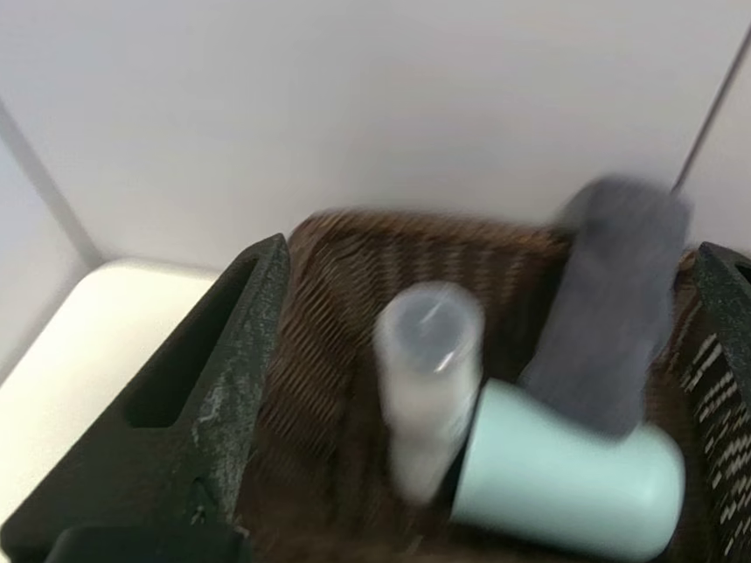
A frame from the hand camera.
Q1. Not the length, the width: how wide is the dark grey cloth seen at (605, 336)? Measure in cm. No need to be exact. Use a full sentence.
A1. The real-world width of the dark grey cloth seen at (605, 336) is close to 6 cm.

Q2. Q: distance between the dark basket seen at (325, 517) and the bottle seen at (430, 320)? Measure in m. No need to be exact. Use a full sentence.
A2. In the real scene, the dark basket seen at (325, 517) and the bottle seen at (430, 320) are separated by 0.15 m, point to point.

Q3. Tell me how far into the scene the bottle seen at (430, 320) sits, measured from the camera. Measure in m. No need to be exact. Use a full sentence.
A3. Relative to the camera, the bottle seen at (430, 320) sits at a depth of 0.24 m.

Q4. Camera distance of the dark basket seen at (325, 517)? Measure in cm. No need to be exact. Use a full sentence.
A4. The distance from the camera to the dark basket seen at (325, 517) is 31 cm.

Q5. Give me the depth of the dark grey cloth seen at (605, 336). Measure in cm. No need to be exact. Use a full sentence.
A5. In camera coordinates, the dark grey cloth seen at (605, 336) has a depth of 28 cm.

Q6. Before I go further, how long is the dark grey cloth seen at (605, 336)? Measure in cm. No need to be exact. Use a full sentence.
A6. At full length, the dark grey cloth seen at (605, 336) measures close to 13 cm.

